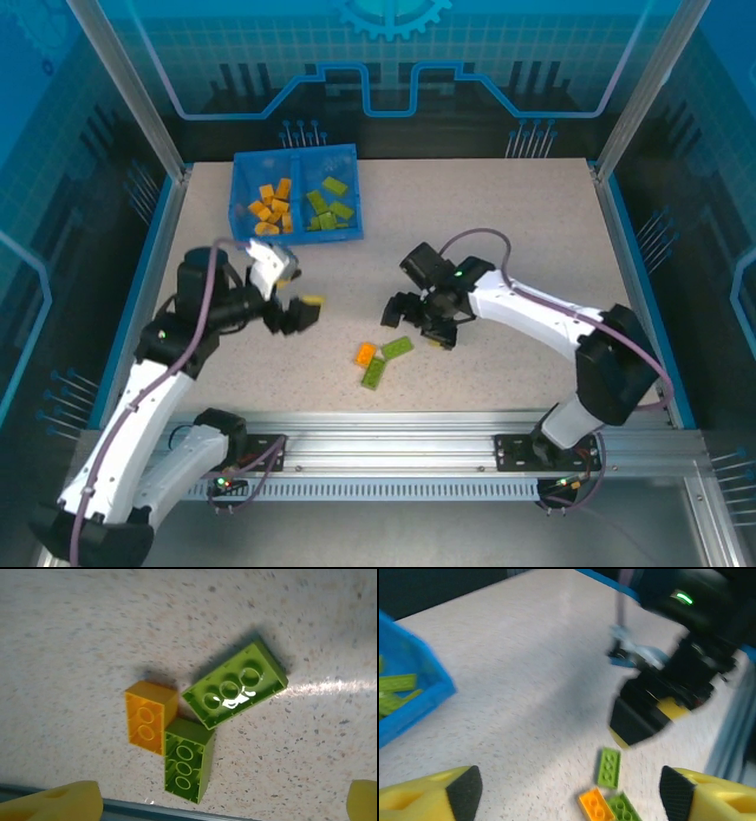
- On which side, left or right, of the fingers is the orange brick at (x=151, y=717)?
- I'd say left.
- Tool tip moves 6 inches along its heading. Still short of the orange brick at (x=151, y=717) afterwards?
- no
